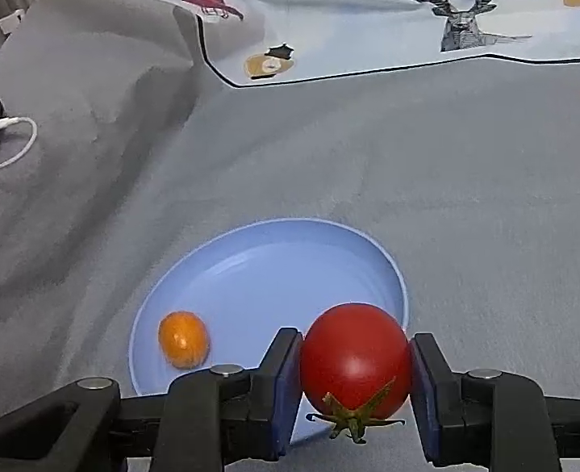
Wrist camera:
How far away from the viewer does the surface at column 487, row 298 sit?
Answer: 38.9 cm.
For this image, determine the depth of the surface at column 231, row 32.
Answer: 68.0 cm.
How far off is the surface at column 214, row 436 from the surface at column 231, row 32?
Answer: 65.9 cm.
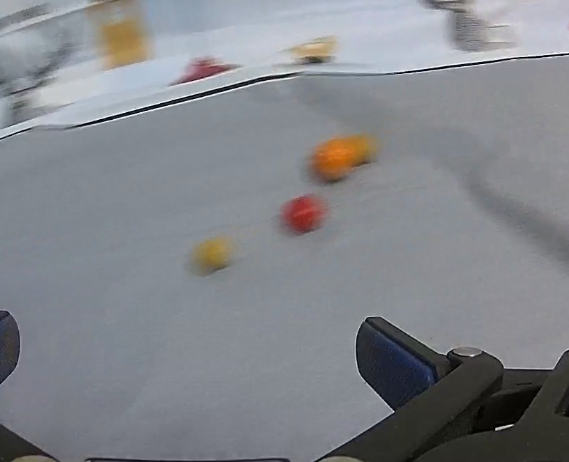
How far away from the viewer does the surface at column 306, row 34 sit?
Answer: 63.0 cm.
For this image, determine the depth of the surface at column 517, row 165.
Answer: 45.2 cm.
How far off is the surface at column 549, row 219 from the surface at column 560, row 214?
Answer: 1.4 cm.
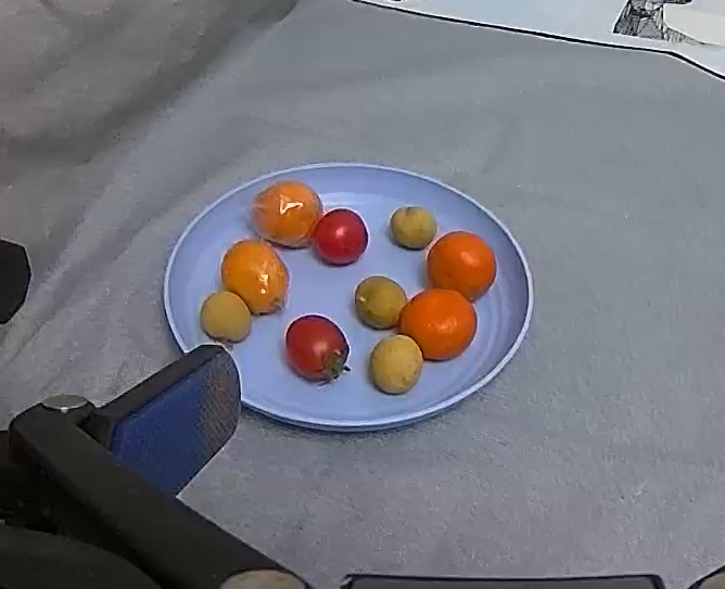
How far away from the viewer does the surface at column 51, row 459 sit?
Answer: 8.4 cm.
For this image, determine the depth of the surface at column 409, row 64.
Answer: 62.2 cm.
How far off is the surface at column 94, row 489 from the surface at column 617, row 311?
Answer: 39.6 cm.
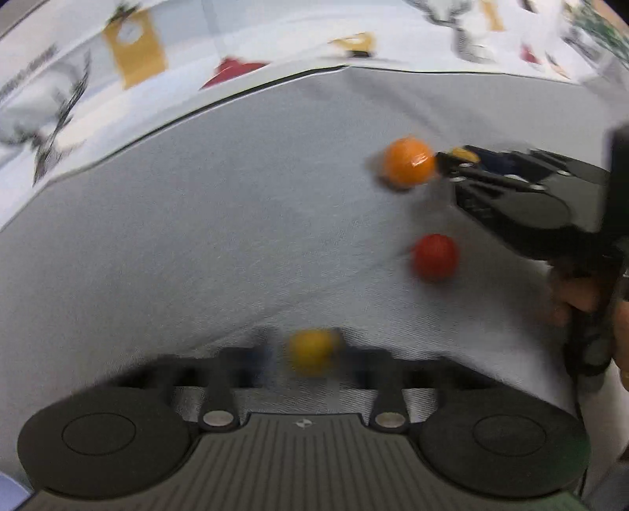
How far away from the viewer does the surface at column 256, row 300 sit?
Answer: 16.4 cm.
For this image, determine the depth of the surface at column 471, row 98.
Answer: 25.7 cm.
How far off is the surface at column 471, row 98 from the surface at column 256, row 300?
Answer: 31.5 cm.
